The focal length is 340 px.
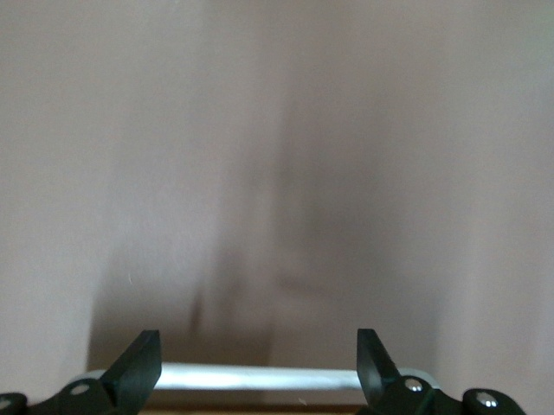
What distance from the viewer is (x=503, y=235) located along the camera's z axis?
39.4 cm

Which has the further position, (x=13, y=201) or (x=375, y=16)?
(x=375, y=16)

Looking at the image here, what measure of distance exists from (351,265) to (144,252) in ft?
0.702

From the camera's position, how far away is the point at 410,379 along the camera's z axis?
106mm

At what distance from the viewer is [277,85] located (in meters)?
0.353

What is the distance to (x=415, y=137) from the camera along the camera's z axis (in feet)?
1.243

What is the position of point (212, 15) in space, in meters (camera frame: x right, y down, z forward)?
(-0.069, -0.202, 0.343)

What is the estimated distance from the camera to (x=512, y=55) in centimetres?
40.3

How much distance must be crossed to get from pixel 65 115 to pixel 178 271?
184 millimetres

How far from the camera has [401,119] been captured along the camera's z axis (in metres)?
0.377

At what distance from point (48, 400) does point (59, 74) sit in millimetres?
316

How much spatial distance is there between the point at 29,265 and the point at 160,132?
0.569 ft

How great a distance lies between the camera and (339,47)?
14.41 inches

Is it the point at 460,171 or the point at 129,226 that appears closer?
the point at 129,226

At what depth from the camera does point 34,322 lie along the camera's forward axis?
0.307 meters

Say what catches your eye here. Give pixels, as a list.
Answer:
- white bar handle [259,377]

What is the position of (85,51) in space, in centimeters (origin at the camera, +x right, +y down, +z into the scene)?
(-18.8, -15.5, 32.2)
